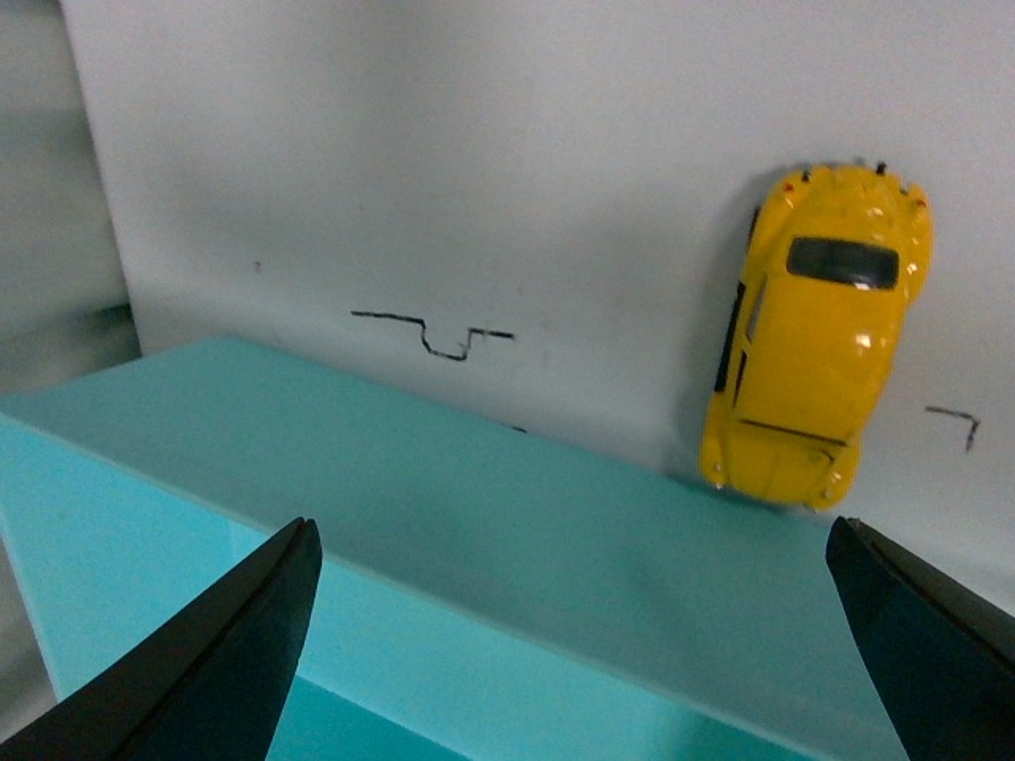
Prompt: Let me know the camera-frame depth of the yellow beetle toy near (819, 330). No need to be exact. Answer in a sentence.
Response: In camera coordinates, the yellow beetle toy near (819, 330) has a depth of 7 inches.

